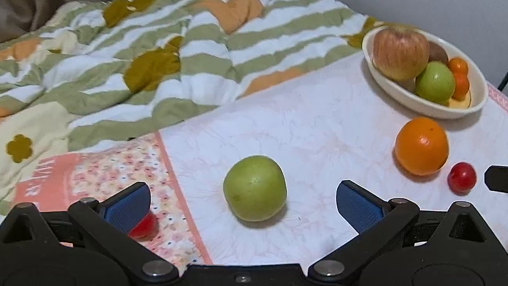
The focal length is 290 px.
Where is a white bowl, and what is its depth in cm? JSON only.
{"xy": [425, 107], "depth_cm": 29.1}
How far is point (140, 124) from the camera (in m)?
0.564
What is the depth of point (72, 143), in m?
0.542
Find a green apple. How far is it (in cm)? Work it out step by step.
Location: (254, 185)
Endpoints: (241, 160), (270, 217)
Span in the image = √((270 - 241)² + (217 - 160)²) = 64 px
Actual span ≈ 5.1 cm
Distance = focal length × actual span / span in the image = 290 × 5.1 / 64 = 23.1 cm
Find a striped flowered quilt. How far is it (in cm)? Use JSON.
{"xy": [124, 69], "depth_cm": 69.7}
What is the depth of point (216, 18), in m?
0.814
